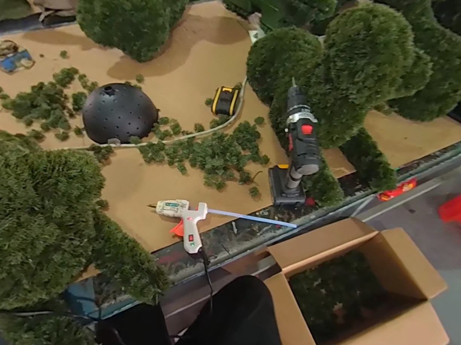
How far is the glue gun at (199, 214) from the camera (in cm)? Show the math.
Edge pixels: (147, 206), (296, 227)
Physical span ≈ 33.1 cm
Span in the image = √((296 - 147)² + (227 - 206)²) = 150 px
Focal length ≈ 250 px
Distance = focal length · physical span / span in the image = 250 · 33.1 / 150 = 55.2 cm
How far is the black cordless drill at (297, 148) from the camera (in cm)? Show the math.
Edge pixels: (302, 93), (275, 205)
Physical span ≈ 25.4 cm
Span in the image = √((302 - 275)² + (205 - 93)²) = 115 px
Distance = focal length · physical span / span in the image = 250 · 25.4 / 115 = 55.2 cm
